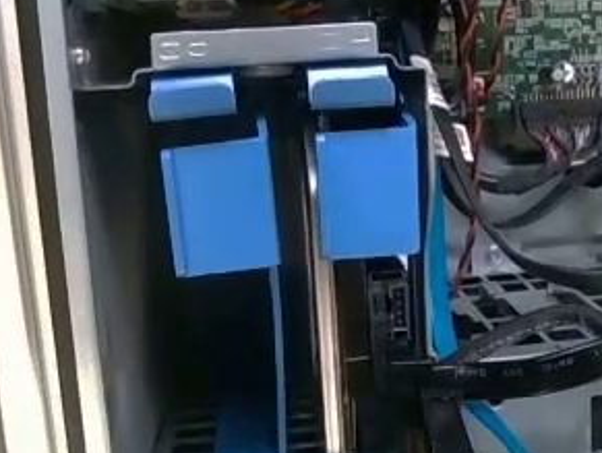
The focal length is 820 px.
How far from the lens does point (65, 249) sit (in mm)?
151

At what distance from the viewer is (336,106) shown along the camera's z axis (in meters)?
0.16

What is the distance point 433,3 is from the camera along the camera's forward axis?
24.8 cm

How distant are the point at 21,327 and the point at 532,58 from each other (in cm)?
21.8

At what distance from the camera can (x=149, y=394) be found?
23.0 centimetres

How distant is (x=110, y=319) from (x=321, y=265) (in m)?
0.04

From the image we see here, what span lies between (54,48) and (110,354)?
65 millimetres

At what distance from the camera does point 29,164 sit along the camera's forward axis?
1.015 ft

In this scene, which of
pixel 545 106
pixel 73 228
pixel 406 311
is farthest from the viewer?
pixel 545 106

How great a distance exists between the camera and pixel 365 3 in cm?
23.7

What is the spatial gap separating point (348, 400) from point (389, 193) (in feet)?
0.15

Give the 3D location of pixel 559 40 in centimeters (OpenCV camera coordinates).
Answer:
(9.6, -6.9, 29.6)

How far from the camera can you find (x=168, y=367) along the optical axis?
0.868 feet

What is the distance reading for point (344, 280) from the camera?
0.17 m

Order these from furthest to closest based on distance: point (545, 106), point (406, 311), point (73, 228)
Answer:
point (545, 106), point (406, 311), point (73, 228)

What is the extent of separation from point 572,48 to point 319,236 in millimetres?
175

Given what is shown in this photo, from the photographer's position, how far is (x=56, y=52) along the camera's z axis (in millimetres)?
145

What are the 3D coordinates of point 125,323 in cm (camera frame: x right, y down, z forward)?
(-4.0, 2.2, 19.3)

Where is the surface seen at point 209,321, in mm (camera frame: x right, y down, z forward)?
(-32, 33, 292)

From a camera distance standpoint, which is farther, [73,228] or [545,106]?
[545,106]

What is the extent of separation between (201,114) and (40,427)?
0.702ft

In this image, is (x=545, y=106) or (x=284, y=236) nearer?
(x=284, y=236)

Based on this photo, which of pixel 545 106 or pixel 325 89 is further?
pixel 545 106
